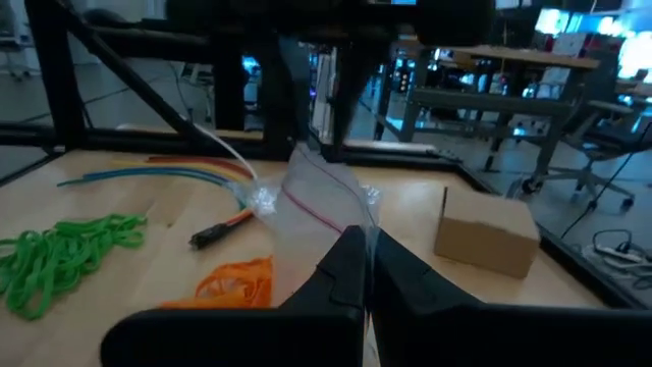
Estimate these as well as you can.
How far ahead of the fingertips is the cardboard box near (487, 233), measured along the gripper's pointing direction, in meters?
Around 0.230 m forward.
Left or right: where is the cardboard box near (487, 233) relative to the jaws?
Right for the cardboard box near (487, 233).
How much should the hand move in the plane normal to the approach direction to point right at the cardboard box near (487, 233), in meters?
It's 0.167 m right and 0.125 m down.
